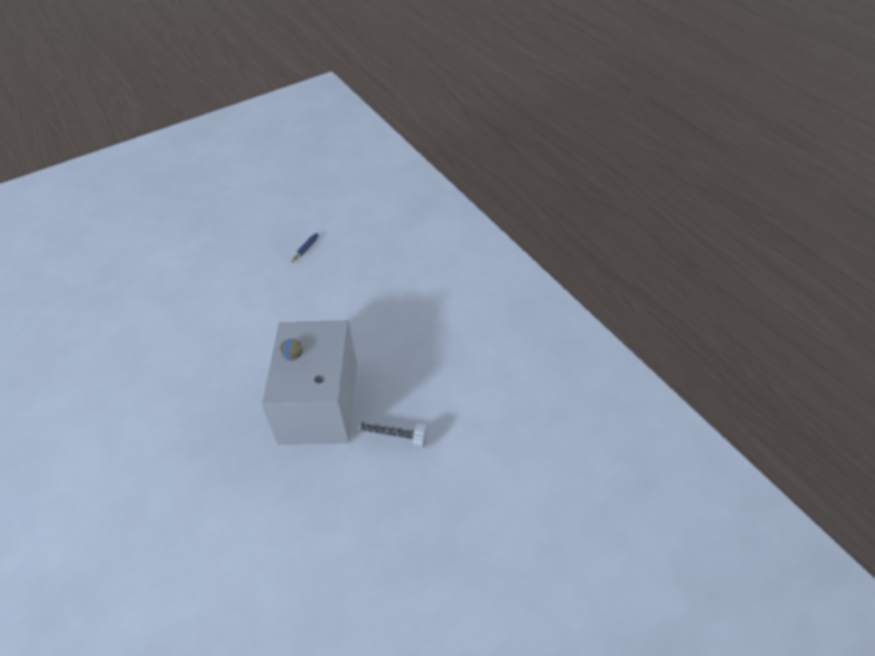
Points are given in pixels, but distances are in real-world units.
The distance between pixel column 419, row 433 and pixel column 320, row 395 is 8 cm.
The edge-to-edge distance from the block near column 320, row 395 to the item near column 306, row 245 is 13 cm.
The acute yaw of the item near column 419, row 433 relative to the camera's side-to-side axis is 13°.
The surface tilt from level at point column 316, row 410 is 89°.
